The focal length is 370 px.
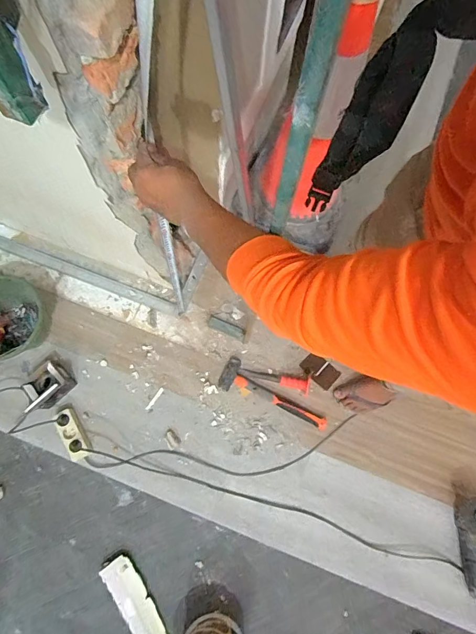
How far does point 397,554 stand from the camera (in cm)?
107.1

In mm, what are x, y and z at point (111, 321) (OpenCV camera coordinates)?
(-423, 17, 1231)

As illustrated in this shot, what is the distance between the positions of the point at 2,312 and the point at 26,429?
36.9 centimetres

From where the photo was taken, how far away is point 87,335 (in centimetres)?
121.3

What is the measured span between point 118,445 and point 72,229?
2.120ft

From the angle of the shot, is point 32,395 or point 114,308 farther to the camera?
point 114,308

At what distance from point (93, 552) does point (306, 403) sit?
753 millimetres

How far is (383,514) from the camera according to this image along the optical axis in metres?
1.114

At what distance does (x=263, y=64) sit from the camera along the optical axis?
101.2 cm

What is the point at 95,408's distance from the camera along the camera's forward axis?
3.717 feet

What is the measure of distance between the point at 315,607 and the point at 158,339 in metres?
0.907

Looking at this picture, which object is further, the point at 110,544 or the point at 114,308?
the point at 114,308

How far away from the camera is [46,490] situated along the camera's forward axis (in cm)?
107.4

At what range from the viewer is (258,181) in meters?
1.225

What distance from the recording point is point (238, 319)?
1237 millimetres

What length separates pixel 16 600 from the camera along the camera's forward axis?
1.002 metres

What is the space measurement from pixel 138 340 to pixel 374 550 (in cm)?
95.7

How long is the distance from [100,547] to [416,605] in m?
0.921

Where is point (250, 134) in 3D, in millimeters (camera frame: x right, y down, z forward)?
(41, -578, 1164)

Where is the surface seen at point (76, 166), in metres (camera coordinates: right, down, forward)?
(-0.332, -0.309, 0.757)
